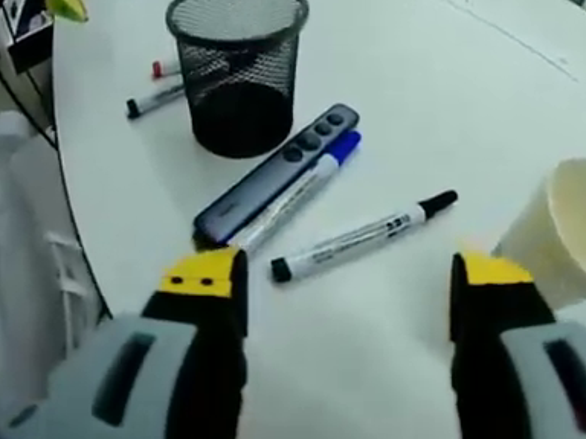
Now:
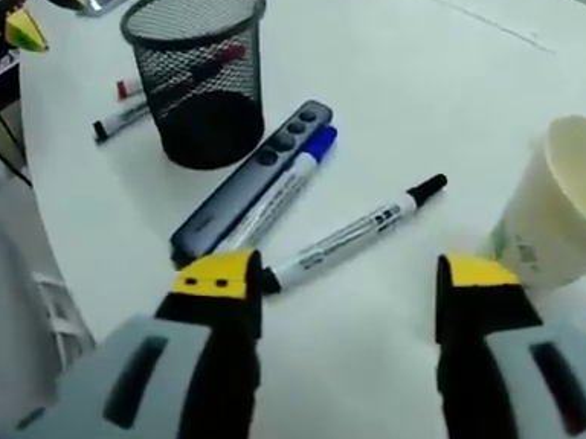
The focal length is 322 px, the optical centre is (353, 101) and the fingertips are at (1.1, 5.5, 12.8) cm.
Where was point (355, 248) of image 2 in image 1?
[365, 250]
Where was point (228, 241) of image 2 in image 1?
[247, 230]
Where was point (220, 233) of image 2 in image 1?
[241, 221]
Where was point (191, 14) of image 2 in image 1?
[235, 13]
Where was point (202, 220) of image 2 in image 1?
[226, 206]
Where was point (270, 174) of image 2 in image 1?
[294, 171]
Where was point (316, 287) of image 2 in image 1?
[326, 282]
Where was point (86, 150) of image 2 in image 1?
[117, 125]
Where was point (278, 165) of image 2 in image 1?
[302, 163]
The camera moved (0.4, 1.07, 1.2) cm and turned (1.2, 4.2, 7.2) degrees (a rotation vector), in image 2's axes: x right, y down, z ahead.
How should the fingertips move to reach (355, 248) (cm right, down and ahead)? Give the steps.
Match in image 1: (365, 250)
Lens distortion: too large to triangulate
Depth by eye ~ 16.7 cm
Right of the camera ~ 0.1 cm
Down from the camera ~ 8.2 cm
Offset = (right, down, depth) - fingertips = (0.1, 8.2, 16.7) - (1.1, 5.5, 12.8) = (-1.0, 2.7, 3.9) cm
If I closed now, would that point be between the fingertips? no
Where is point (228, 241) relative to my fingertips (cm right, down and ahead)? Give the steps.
Match in image 1: (247, 230)
Lens distortion: too large to triangulate
Depth by eye ~ 14.9 cm
Right of the camera ~ -6.6 cm
Down from the camera ~ 7.4 cm
Offset = (right, down, depth) - fingertips = (-6.6, 7.4, 14.9) - (1.1, 5.5, 12.8) = (-7.7, 1.9, 2.1) cm
If I closed now, would that point be between the fingertips? no
